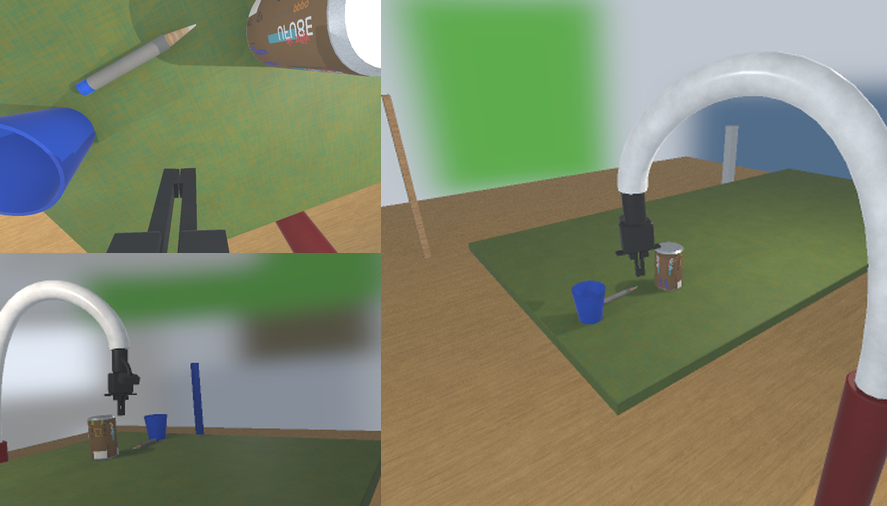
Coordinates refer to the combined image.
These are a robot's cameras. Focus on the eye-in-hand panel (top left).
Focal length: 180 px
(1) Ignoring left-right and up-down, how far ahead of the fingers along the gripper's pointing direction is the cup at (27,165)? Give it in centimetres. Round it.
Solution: 5 centimetres
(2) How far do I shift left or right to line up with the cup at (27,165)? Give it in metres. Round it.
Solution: 0.15 metres left
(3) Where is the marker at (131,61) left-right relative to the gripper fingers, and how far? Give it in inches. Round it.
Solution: 2 inches left
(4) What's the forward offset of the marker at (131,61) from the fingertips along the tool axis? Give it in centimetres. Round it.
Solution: 8 centimetres
